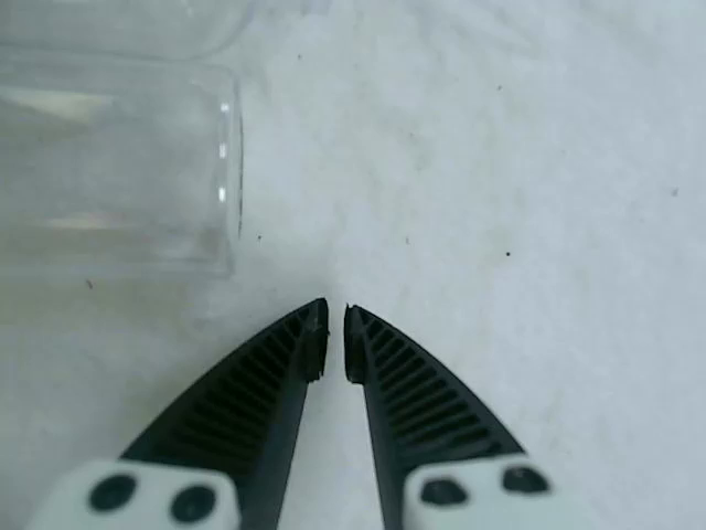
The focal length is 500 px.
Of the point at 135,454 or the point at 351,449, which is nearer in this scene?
the point at 135,454

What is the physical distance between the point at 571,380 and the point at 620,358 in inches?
0.65

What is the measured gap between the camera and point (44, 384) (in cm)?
12.3

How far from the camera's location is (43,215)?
0.119 m

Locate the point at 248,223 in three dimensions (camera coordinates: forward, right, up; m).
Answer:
(0.130, -0.030, 0.011)

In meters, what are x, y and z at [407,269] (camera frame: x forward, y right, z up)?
(0.138, 0.012, -0.001)

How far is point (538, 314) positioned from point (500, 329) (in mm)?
12

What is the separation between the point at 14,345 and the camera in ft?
0.398

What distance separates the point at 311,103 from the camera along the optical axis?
130 mm

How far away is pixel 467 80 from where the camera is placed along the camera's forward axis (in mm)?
136

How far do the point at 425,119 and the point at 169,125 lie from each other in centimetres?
6.6

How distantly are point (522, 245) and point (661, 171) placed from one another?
4.9 cm

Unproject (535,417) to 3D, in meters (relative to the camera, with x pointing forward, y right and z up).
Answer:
(0.142, 0.049, -0.043)

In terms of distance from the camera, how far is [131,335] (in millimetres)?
127

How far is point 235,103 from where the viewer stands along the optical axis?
0.126 m

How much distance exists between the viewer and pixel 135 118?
0.398 ft

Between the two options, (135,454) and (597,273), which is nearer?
(135,454)

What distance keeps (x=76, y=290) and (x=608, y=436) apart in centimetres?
15.1

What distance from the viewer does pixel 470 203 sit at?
138 mm

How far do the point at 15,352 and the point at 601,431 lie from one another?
15.8 cm

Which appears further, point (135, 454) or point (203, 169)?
point (203, 169)
